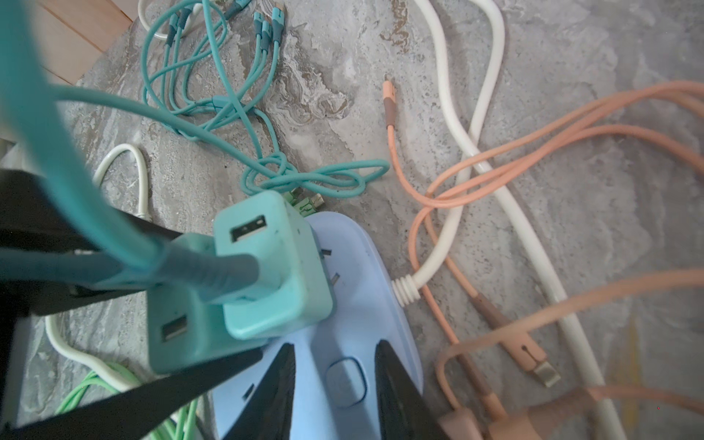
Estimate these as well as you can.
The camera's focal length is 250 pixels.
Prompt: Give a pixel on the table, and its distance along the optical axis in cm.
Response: (609, 213), 11 cm

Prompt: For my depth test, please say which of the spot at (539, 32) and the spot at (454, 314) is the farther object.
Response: The spot at (539, 32).

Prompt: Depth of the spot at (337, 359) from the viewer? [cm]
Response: About 10 cm.

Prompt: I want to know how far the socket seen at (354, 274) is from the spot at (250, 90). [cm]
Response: About 18 cm.

